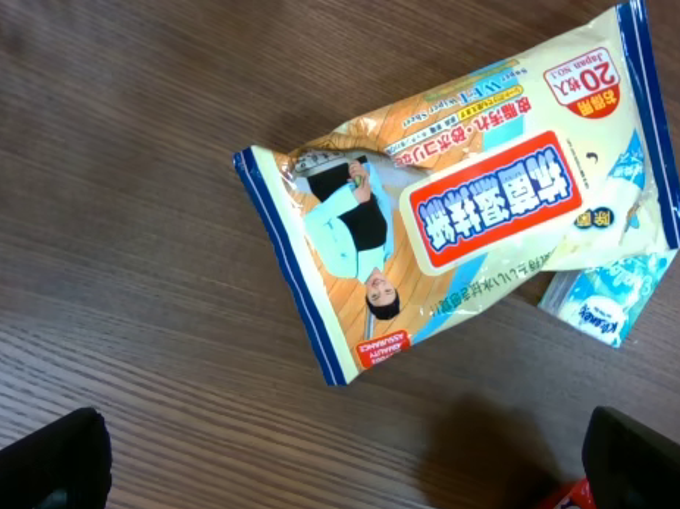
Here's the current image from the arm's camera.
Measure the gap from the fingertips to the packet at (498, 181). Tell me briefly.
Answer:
The Euclidean distance from the gripper fingertips to the packet at (498, 181) is 7.3 in.
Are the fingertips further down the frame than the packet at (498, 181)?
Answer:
Yes.
